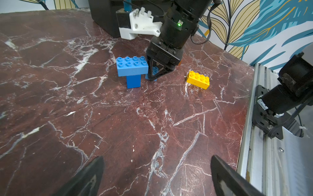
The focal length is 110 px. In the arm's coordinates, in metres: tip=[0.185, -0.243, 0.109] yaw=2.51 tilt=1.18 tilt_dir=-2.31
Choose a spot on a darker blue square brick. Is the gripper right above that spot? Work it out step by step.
Darker blue square brick: at (134, 81)
Going straight down, the gripper lands at: (140, 175)
Gap right in the image ≈ -0.033 m
Gap up in the image ≈ 0.169 m
Image right, in the arm's axes = (cos(yaw), sin(yaw)) = (cos(2.51), sin(2.51)) = (-0.807, 0.590)
Image up, in the arm's axes = (-sin(yaw), cos(yaw)) = (-0.590, -0.807)
Move = gap right * image right + gap up * image up = -0.033 * (-0.807, 0.590) + 0.169 * (-0.590, -0.807) = (-0.073, -0.156) m
New position = tip + move = (0.185, -0.243) + (-0.073, -0.156) = (0.112, -0.399) m
Length of the move = sqrt((-0.073)^2 + (-0.156)^2) = 0.172 m
Lined up (within 0.02 m)? 0.172 >= 0.02, so no
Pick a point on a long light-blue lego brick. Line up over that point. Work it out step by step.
Long light-blue lego brick: at (131, 67)
Going straight down, the gripper lands at: (140, 175)
Gap right in the image ≈ -0.041 m
Gap up in the image ≈ 0.166 m
Image right, in the arm's axes = (cos(yaw), sin(yaw)) = (cos(2.51), sin(2.51)) = (-0.807, 0.590)
Image up, in the arm's axes = (-sin(yaw), cos(yaw)) = (-0.590, -0.807)
Move = gap right * image right + gap up * image up = -0.041 * (-0.807, 0.590) + 0.166 * (-0.590, -0.807) = (-0.065, -0.158) m
New position = tip + move = (0.185, -0.243) + (-0.065, -0.158) = (0.120, -0.401) m
Length of the move = sqrt((-0.065)^2 + (-0.158)^2) = 0.171 m
Lined up before the move (within 0.02 m)? 0.171 >= 0.02, so no
